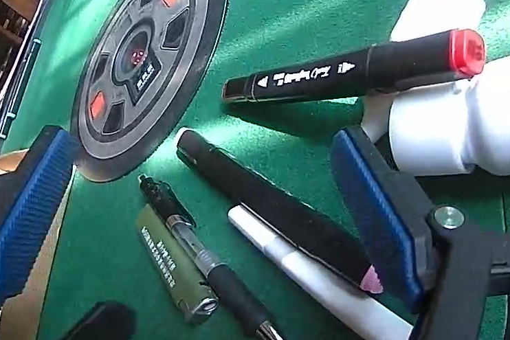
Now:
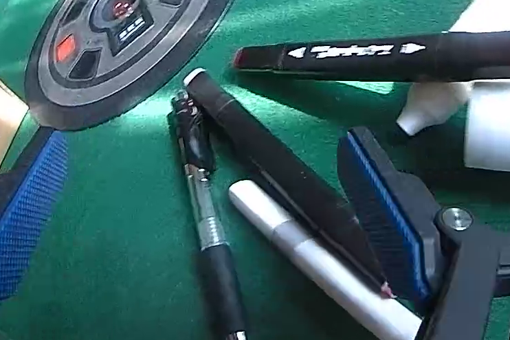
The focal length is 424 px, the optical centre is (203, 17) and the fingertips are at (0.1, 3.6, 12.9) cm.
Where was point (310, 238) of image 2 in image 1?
[293, 252]
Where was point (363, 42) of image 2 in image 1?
[309, 66]
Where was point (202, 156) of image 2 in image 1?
[205, 189]
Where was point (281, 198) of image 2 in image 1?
[263, 220]
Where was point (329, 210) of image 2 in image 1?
[302, 226]
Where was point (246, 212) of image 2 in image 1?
[244, 233]
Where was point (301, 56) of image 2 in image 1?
[266, 85]
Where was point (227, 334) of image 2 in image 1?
[256, 328]
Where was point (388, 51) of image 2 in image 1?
[327, 72]
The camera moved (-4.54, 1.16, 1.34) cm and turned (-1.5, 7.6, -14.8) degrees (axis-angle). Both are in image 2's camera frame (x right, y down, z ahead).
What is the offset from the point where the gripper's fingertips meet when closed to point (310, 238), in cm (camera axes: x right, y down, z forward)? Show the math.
Match in image 1: (293, 252)
Lens distortion: large, but it mostly cancels out here
Without the rotation = (293, 252) rotated by (1.5, -7.6, 14.8) degrees = (176, 243)
Parallax in x = 176 − 310 = -134 px
Pixels from centre = 176 − 203 = -27 px
Depth = (focal length × move right − pixels from centre × move ahead) ÷ parallax = (424 × (-4.54) − (-27) × 1.34) ÷ (-134) = (-1924.96 − (-36.18)) ÷ (-134) = -1888.78 ÷ (-134) = 14.1 cm
Right of the camera ≈ 4.0 cm
Down from the camera ≈ 8.4 cm
Offset = (right, down, depth) − fingertips = (4.0, 8.4, 14.1) − (0.1, 3.6, 12.9) = (3.9, 4.8, 1.2) cm
If I closed now, would that point be between the fingertips? no
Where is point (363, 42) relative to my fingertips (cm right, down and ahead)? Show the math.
Match in image 1: (309, 66)
Lens distortion: small
Without the rotation = (309, 66) rotated by (1.5, -7.6, 14.8) degrees = (237, 72)
Parallax in x = 237 − 363 = -126 px
Pixels from centre = 237 − 203 = 34 px
Depth = (focal length × move right − pixels from centre × move ahead) ÷ parallax = (424 × (-4.54) − 34 × 1.34) ÷ (-126) = (-1924.96 − 45.56) ÷ (-126) = -1970.52 ÷ (-126) = 15.6 cm
Right of the camera ≈ 6.2 cm
Down from the camera ≈ 1.0 cm
Offset = (right, down, depth) − fingertips = (6.2, 1.0, 15.6) − (0.1, 3.6, 12.9) = (6.1, -2.6, 2.7) cm
If I closed now, would that point be between the fingertips? no
